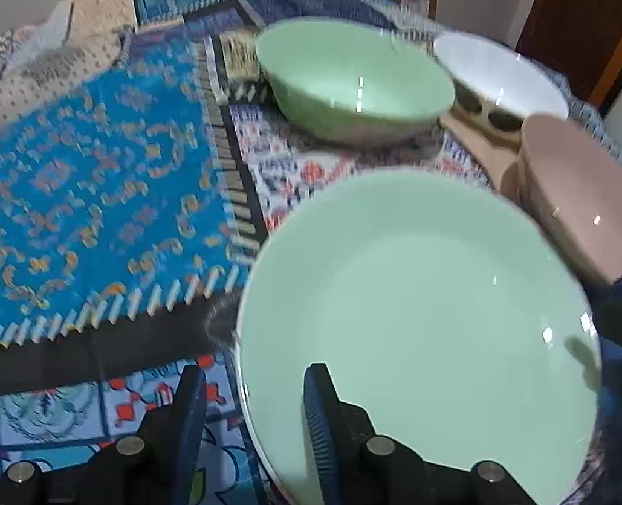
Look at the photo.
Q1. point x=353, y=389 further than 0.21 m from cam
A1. No

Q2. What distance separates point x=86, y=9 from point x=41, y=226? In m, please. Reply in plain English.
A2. The estimated distance from point x=41, y=226 to point x=86, y=9 is 0.643 m.

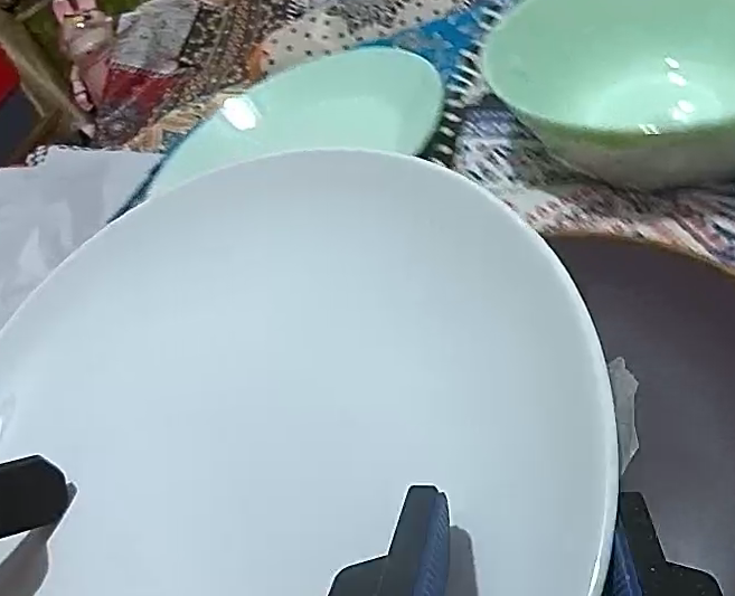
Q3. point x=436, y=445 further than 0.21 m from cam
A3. No

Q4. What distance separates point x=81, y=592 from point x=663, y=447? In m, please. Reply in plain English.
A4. The estimated distance from point x=663, y=447 to point x=81, y=592 is 0.154 m.

